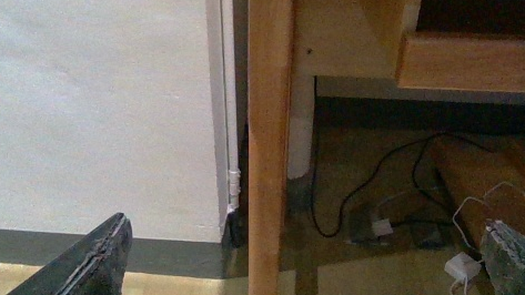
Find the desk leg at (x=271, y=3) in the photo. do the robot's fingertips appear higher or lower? In the photo, the robot's fingertips appear lower than the desk leg at (x=271, y=3).
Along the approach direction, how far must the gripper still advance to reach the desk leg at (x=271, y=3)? 29.1 cm or so.
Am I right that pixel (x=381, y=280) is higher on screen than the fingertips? No.
